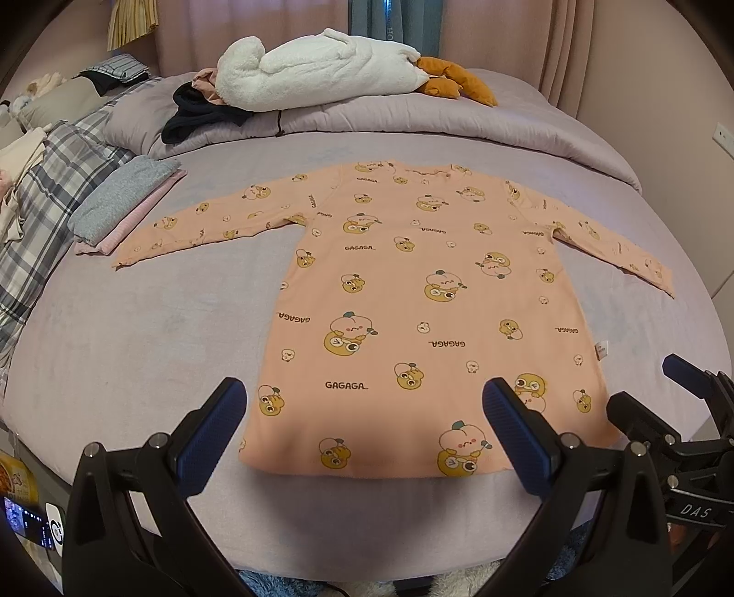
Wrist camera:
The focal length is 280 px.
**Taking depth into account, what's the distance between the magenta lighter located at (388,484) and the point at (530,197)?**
not found

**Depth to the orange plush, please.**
621 mm

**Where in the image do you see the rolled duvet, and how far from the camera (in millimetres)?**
(413,124), 563 mm

